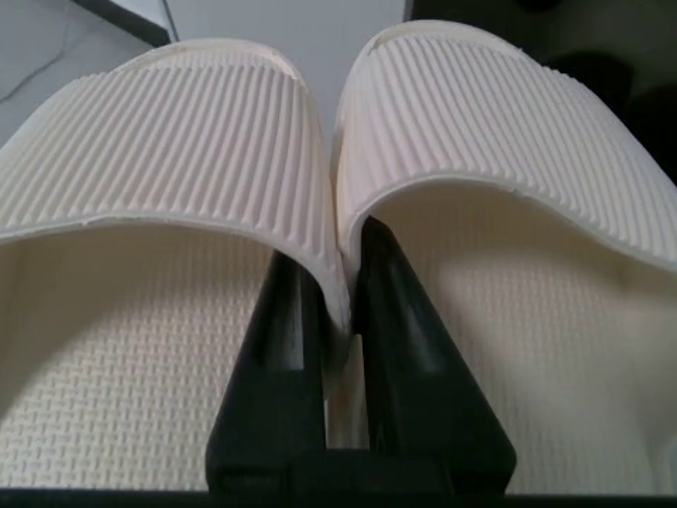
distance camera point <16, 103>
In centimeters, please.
110.0
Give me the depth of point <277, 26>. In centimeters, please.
38.3
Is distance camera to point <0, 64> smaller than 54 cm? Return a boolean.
False
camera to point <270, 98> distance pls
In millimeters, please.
133
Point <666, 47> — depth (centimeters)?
49.5
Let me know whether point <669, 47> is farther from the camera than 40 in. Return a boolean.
False
